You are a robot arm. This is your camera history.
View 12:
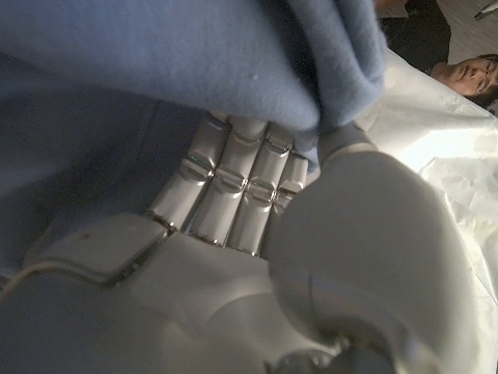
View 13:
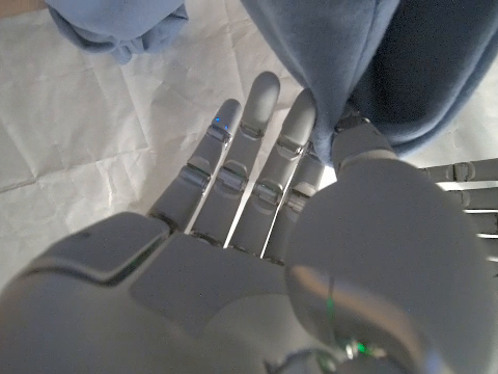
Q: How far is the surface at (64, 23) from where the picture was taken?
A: About 374mm.
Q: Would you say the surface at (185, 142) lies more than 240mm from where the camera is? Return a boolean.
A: True
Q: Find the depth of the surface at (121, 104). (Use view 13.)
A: About 506mm.
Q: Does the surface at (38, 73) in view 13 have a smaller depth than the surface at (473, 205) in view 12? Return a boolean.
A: True
